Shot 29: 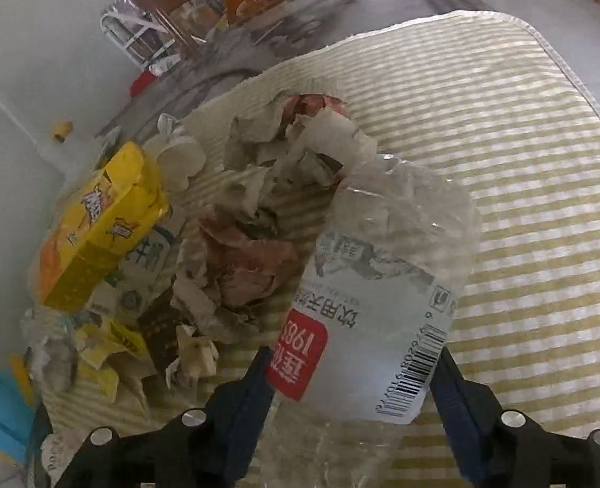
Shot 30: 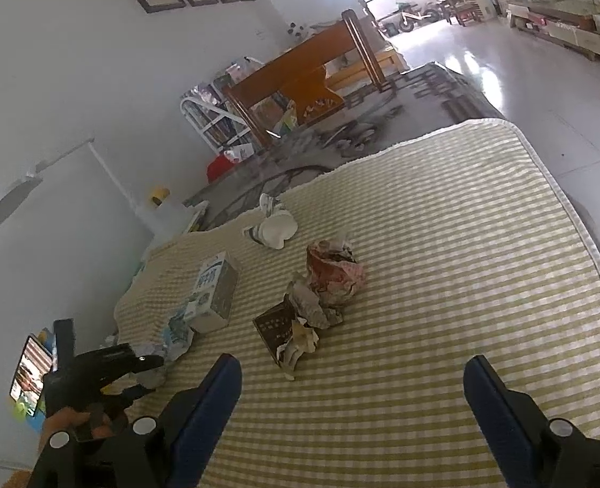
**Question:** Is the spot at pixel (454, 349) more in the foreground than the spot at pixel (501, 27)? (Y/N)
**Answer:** Y.

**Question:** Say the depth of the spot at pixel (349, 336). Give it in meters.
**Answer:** 0.278 meters.

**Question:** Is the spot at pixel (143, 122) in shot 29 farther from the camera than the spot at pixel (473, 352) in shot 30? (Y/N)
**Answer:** Y.

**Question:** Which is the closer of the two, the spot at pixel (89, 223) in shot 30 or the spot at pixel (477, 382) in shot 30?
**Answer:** The spot at pixel (477, 382) in shot 30.

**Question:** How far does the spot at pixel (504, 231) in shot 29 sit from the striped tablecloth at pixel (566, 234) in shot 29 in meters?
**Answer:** 0.032 meters.

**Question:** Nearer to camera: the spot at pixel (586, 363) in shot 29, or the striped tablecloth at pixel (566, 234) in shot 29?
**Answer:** The spot at pixel (586, 363) in shot 29.

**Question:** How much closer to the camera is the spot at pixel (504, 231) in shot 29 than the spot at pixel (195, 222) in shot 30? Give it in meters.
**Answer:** 0.590 meters.

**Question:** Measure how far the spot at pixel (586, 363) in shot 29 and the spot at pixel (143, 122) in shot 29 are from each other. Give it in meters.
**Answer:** 0.657 meters.

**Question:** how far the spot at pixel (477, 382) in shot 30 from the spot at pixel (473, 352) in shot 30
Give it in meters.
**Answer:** 0.131 meters.

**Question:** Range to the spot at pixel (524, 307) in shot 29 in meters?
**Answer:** 0.117 meters.

